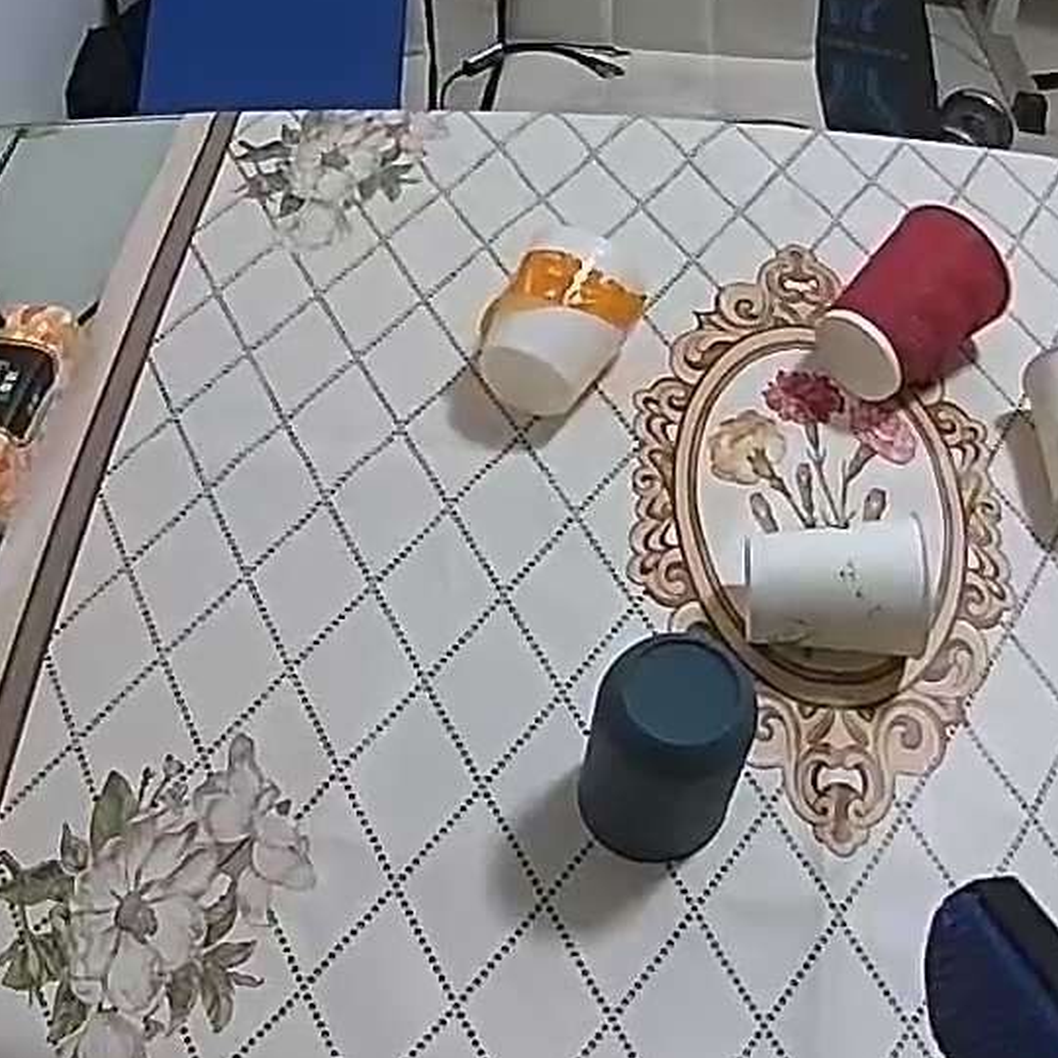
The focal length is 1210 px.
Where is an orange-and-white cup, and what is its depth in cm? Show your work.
Position in the image: (547, 339)
Endpoints: (502, 404), (612, 244)
Apparent span = √((612 - 502)² + (404 - 244)²) = 194 px
Physical span ≈ 11.1 cm
Distance = focal length · physical span / apparent span = 1210 · 11.1 / 194 = 69.2 cm
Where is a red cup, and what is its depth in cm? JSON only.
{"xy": [917, 302], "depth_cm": 63.3}
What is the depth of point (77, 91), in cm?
131.1
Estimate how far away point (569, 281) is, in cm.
64.5
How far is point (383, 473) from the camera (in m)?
0.659
